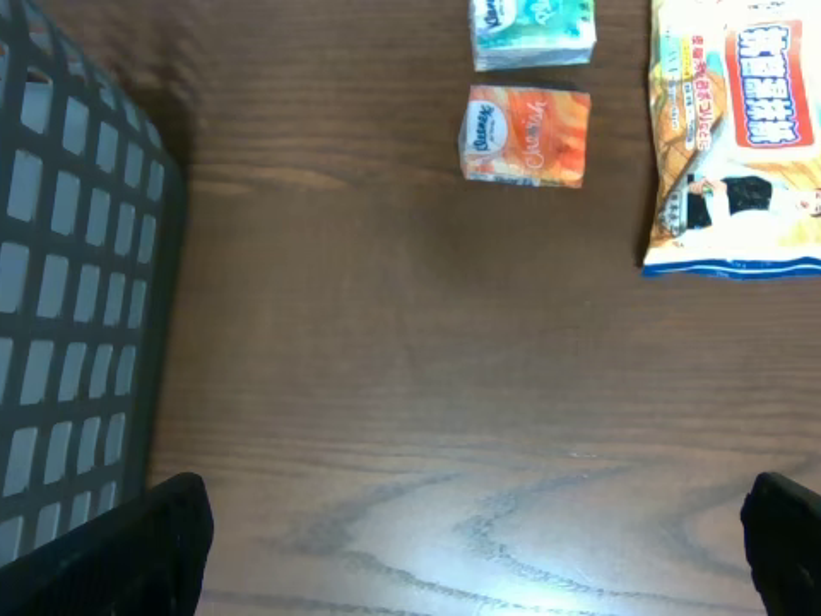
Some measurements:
I need the width of the orange Kleenex pack at <525, 122>. Measure in centimetres. 7.3
The orange Kleenex pack at <525, 122> is how far from the camera, in centimetres? 32.5
